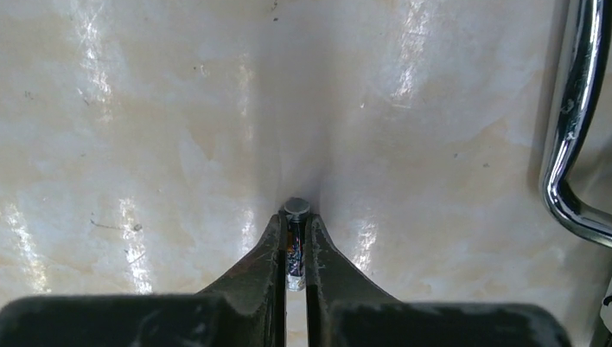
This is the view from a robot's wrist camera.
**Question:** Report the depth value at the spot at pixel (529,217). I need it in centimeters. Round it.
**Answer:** 15 centimeters.

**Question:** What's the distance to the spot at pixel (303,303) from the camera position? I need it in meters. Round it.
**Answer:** 0.18 meters.

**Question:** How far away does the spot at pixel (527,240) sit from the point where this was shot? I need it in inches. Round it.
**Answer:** 6 inches.

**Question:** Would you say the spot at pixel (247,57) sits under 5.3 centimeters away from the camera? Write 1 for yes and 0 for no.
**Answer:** 0

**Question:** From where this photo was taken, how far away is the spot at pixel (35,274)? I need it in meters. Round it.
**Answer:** 0.17 meters.

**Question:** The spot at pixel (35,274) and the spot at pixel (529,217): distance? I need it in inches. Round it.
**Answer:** 9 inches.

